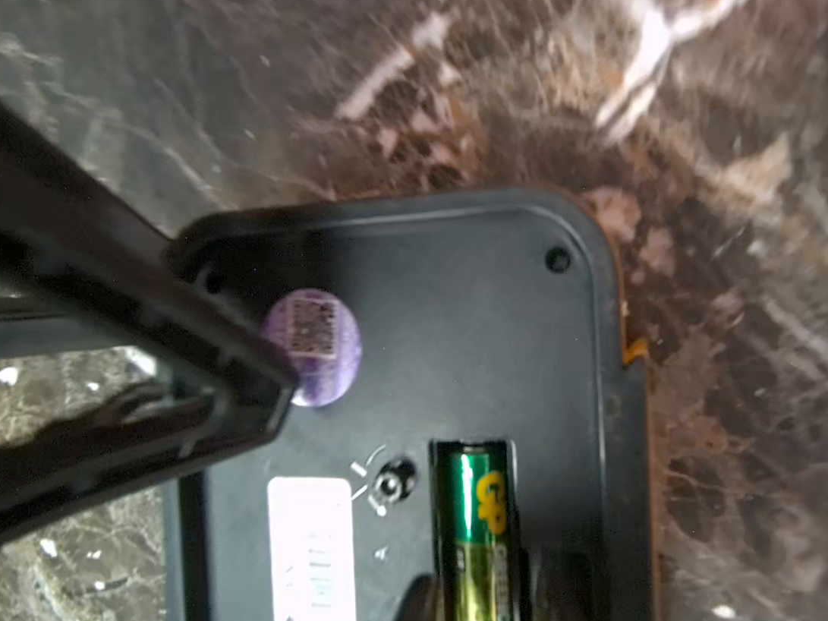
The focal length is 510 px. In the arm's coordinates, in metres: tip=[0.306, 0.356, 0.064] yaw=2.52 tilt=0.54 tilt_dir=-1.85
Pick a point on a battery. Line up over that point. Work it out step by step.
Battery: at (479, 571)
Spot straight below the gripper: (491, 580)
Error right in the picture ~ -0.003 m
Error up in the picture ~ 0.000 m
Picture right, in the arm's axes = (cos(yaw), sin(yaw)) = (cos(2.52), sin(2.52)) = (-0.813, 0.582)
Picture up, in the arm's axes = (-sin(yaw), cos(yaw)) = (-0.582, -0.813)
Move = error right * picture right + error up * picture up = -0.003 * (-0.813, 0.582) + 0.000 * (-0.582, -0.813) = (0.002, -0.002) m
Goal = tip + move = (0.306, 0.356) + (0.002, -0.002) = (0.308, 0.354) m
Length of the move = sqrt(0.002**2 + (-0.002)**2) = 0.003 m
Lined up before the move (within 0.02 m)? 0.003 < 0.02, so yes
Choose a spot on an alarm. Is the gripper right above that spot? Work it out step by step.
Alarm: at (471, 324)
Spot straight below the gripper: (491, 580)
Error right in the picture ~ -0.004 m
Error up in the picture ~ 0.046 m
Picture right, in the arm's axes = (cos(yaw), sin(yaw)) = (cos(2.52), sin(2.52)) = (-0.813, 0.582)
Picture up, in the arm's axes = (-sin(yaw), cos(yaw)) = (-0.582, -0.813)
Move = error right * picture right + error up * picture up = -0.004 * (-0.813, 0.582) + 0.046 * (-0.582, -0.813) = (-0.024, -0.040) m
Goal = tip + move = (0.306, 0.356) + (-0.024, -0.040) = (0.282, 0.316) m
Length of the move = sqrt((-0.024)**2 + (-0.040)**2) = 0.047 m
Lined up (within 0.02 m)? 0.047 >= 0.02, so no
